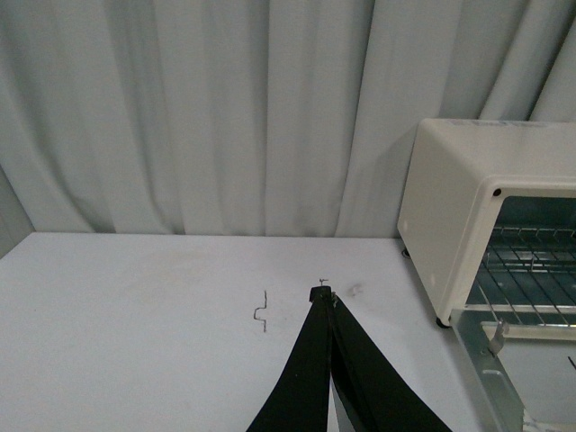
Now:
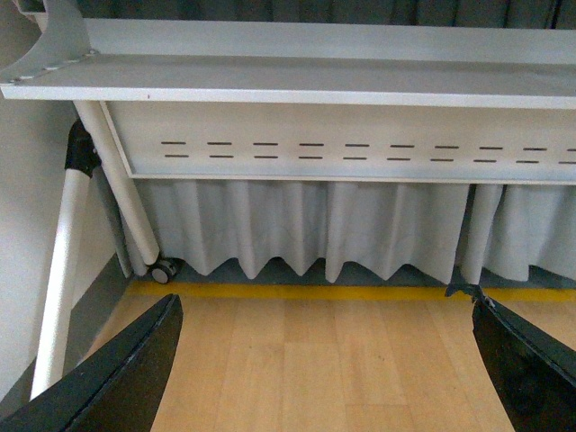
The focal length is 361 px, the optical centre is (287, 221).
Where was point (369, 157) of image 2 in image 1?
hidden
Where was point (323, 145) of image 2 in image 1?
hidden
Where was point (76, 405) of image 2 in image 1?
on the gripper
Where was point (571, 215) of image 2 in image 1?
out of view
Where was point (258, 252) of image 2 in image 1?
hidden
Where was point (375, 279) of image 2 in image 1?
hidden
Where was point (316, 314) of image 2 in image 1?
hidden
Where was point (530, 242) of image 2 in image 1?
hidden
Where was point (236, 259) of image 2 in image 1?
hidden
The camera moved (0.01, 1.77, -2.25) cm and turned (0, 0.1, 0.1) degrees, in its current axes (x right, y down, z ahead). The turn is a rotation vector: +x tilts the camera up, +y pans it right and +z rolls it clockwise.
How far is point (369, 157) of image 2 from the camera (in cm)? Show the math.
Match in image 1: hidden, so can't triangulate
Depth ≈ 71.7 cm
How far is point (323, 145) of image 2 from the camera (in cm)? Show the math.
Match in image 1: hidden, so can't triangulate
Depth ≈ 70.3 cm
